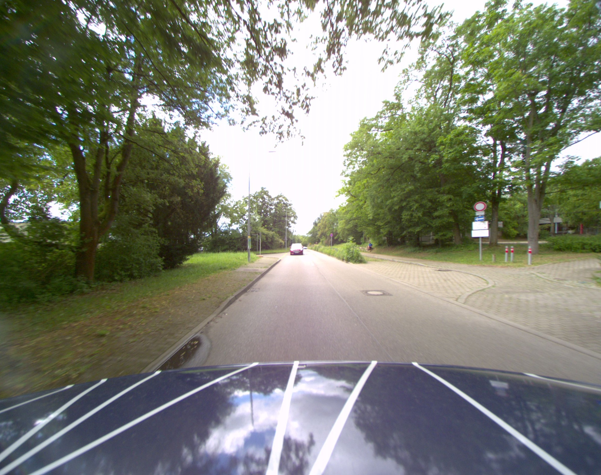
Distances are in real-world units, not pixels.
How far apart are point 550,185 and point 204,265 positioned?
20.6 metres

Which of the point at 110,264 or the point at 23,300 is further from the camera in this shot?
the point at 110,264

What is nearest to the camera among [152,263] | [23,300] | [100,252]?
[23,300]

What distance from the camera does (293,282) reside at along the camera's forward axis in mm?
10110

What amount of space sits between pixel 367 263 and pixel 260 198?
3783 cm

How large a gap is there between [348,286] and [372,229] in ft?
77.1

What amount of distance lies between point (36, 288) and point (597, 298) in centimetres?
1517

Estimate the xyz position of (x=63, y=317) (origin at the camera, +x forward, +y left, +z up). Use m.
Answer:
(4.69, 4.98, -1.67)

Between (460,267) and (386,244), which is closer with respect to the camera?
(460,267)

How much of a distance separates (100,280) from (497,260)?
20899 mm

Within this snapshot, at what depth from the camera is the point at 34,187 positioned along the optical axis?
4.21 meters

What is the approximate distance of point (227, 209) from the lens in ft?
117

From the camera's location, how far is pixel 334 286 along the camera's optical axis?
9067mm

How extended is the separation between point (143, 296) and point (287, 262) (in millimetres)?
14593

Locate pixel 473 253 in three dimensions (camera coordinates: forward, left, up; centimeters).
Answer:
(1837, -1360, -124)

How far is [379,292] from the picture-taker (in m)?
7.95

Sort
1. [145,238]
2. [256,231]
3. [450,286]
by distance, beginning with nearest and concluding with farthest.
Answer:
[450,286] < [145,238] < [256,231]

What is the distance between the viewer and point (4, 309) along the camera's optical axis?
198 inches

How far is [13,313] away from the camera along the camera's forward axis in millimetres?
4966

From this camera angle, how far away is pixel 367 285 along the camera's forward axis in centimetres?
924

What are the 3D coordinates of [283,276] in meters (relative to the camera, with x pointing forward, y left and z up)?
(11.66, 0.88, -2.01)

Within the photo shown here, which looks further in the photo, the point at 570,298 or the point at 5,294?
the point at 570,298

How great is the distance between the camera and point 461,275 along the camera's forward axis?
11234mm
